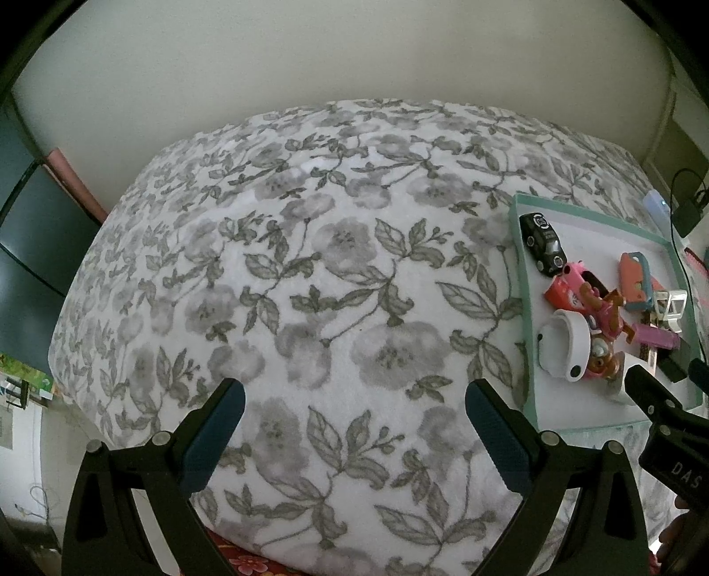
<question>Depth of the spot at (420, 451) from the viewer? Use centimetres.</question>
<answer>17.8 centimetres</answer>
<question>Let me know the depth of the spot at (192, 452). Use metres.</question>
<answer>0.061 metres</answer>
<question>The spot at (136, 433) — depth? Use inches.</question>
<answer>8.4 inches</answer>
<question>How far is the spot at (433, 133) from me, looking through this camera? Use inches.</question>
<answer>13.3 inches</answer>
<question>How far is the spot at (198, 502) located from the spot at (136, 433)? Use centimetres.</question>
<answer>11.8 centimetres</answer>
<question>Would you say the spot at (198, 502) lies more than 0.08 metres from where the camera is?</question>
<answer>yes</answer>
